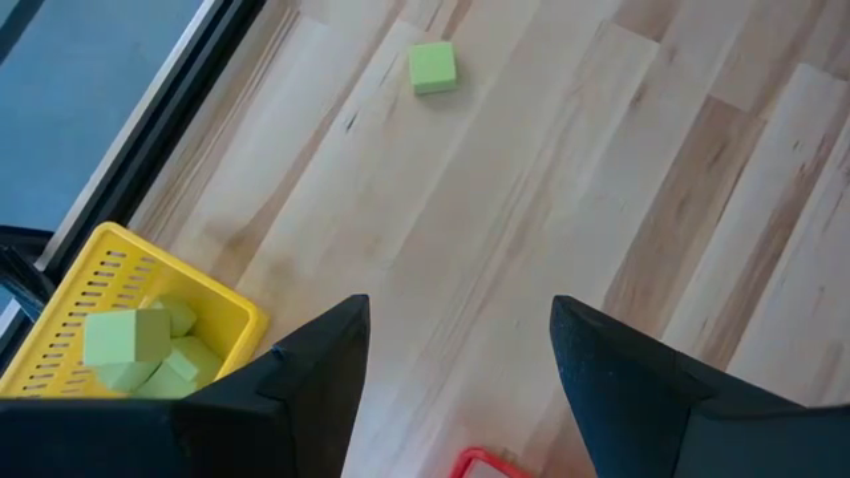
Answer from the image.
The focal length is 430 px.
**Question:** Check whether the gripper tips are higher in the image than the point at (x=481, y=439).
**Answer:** yes

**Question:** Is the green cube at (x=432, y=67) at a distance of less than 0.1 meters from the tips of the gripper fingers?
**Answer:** no

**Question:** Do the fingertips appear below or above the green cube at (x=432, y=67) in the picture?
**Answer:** below

